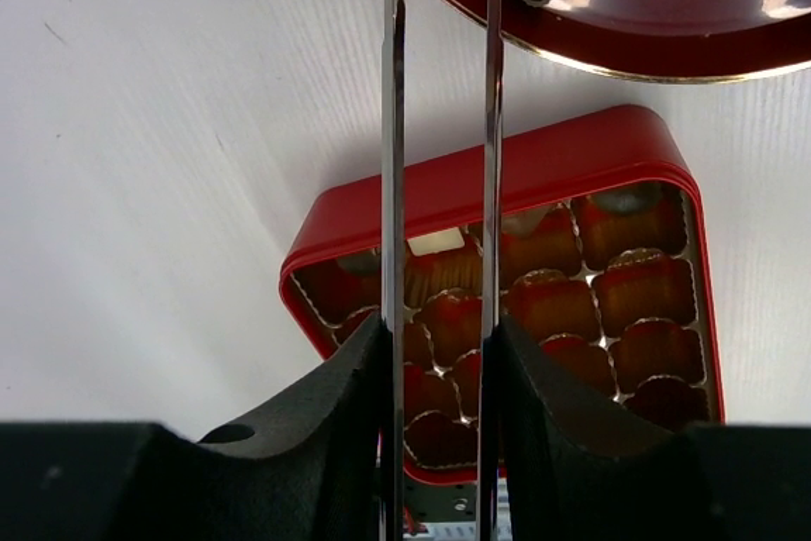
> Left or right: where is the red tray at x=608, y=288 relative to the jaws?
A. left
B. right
B.
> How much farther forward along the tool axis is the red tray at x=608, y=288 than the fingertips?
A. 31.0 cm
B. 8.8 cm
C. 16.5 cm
B.
